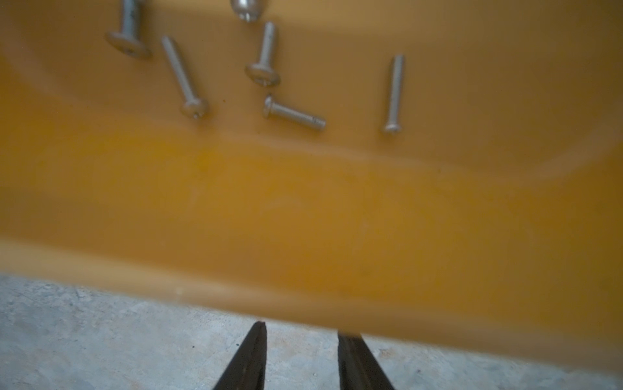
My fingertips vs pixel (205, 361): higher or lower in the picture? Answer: The fingertips are higher in the picture.
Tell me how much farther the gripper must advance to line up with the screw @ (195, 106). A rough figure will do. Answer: 2 cm along the approach axis.
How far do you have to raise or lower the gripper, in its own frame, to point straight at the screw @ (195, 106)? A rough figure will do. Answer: Shift 8 cm up.
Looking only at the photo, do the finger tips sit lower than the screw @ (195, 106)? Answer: Yes.
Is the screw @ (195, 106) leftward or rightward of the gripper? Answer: I'd say left.
